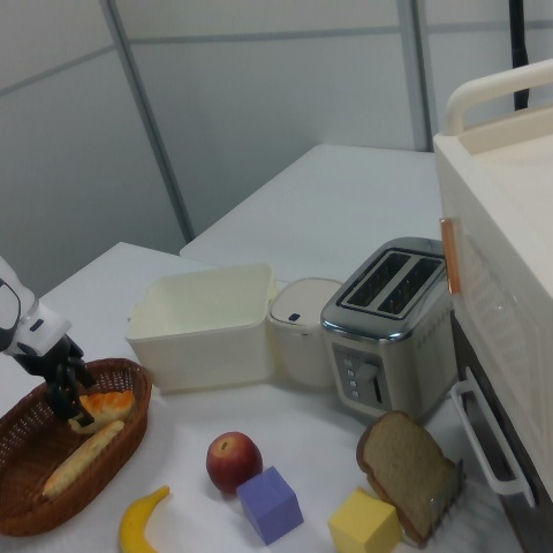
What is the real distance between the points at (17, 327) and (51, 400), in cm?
12.6
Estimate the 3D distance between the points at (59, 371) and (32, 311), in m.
0.115
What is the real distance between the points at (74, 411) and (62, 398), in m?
0.031
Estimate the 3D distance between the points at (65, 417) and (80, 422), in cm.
3.8
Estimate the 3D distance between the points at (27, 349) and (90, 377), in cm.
20.3
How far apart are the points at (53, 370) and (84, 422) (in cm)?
10.2
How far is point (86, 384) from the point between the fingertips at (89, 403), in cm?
4.4
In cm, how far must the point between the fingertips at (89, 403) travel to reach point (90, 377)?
4.8
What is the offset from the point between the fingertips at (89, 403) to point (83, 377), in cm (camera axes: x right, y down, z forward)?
-1.6, -4.0, 2.3
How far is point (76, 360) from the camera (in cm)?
113.3
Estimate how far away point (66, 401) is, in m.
1.047
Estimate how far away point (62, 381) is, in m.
1.068
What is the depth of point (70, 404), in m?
1.056
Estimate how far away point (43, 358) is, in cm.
103.7
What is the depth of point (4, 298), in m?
0.924
